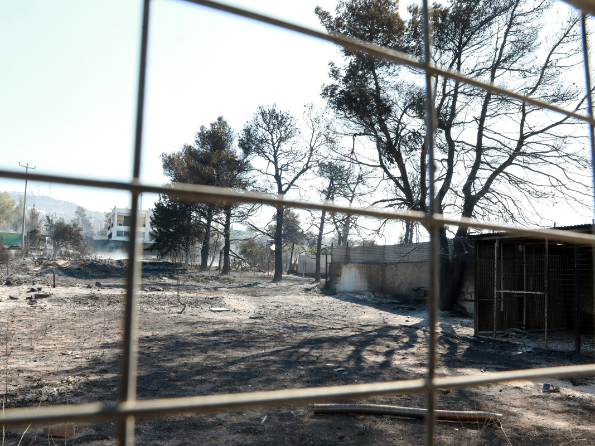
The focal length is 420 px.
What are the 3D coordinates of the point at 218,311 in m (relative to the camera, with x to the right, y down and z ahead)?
(-2.60, 2.90, 13.79)

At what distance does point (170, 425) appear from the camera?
14.0 ft

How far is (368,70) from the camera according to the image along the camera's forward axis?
13.3m

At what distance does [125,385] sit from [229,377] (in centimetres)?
593

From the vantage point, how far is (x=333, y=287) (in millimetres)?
23882

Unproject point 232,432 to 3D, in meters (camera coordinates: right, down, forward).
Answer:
(-0.63, 2.04, 4.08)

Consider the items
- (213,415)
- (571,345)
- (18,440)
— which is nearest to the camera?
(18,440)

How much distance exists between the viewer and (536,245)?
1177 centimetres

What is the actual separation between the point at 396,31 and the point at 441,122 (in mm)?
3239

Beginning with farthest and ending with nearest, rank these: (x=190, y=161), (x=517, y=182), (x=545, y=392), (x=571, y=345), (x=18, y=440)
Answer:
(x=190, y=161), (x=517, y=182), (x=571, y=345), (x=545, y=392), (x=18, y=440)

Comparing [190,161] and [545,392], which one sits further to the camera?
[190,161]

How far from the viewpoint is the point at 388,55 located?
0.94m

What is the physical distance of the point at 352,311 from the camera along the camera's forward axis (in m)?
15.3

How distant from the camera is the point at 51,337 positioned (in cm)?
853

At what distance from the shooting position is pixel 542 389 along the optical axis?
5886mm

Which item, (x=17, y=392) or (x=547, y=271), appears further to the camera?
(x=547, y=271)

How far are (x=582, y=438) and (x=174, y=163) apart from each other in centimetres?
3282

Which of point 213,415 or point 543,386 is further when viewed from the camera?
point 543,386

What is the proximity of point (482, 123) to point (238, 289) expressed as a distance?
50.1 feet

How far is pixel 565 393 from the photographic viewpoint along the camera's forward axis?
19.0ft

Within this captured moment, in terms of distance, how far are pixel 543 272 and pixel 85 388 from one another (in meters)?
12.0

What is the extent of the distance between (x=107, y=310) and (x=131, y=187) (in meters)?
13.7

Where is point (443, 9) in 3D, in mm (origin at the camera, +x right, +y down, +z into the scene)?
(4682, -6851, 13483)
